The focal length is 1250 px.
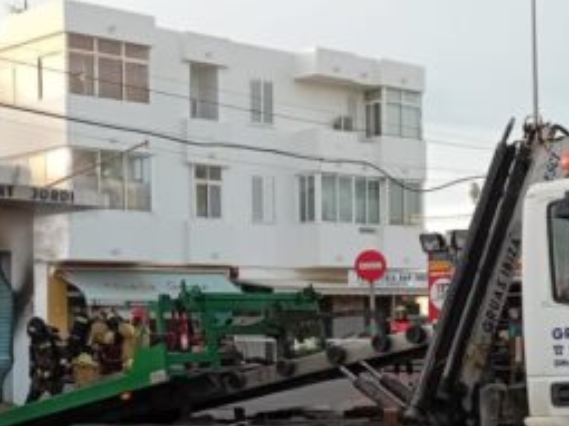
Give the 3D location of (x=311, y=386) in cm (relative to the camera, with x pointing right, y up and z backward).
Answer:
(22, -145, -1038)

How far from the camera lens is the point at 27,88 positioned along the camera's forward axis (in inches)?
1455

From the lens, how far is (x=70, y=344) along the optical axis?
12.1 metres

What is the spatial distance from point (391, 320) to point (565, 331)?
222 cm

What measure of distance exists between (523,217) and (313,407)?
340 cm

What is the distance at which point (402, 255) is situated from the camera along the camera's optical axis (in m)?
45.0

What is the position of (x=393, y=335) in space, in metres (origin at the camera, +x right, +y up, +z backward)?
(0.75, -0.85, -8.63)

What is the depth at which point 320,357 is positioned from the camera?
8.90 metres

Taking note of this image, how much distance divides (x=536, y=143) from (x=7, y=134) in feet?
101

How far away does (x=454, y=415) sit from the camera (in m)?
8.03

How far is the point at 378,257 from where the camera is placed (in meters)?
24.4

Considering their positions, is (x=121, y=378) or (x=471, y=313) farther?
(x=121, y=378)

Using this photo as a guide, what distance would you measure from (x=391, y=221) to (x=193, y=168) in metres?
8.84

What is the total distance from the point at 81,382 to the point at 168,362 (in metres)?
2.52

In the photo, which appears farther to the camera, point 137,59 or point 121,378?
point 137,59

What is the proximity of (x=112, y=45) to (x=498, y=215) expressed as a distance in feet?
101

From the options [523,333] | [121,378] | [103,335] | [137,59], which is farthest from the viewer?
[137,59]

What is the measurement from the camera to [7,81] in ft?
124

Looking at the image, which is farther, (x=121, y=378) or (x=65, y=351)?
(x=65, y=351)

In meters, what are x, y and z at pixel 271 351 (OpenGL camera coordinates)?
(-0.10, -1.05, -9.47)

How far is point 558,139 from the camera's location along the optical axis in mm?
8045

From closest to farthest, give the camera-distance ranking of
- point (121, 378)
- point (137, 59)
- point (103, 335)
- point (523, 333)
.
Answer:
1. point (523, 333)
2. point (121, 378)
3. point (103, 335)
4. point (137, 59)

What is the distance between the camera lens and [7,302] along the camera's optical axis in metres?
21.1
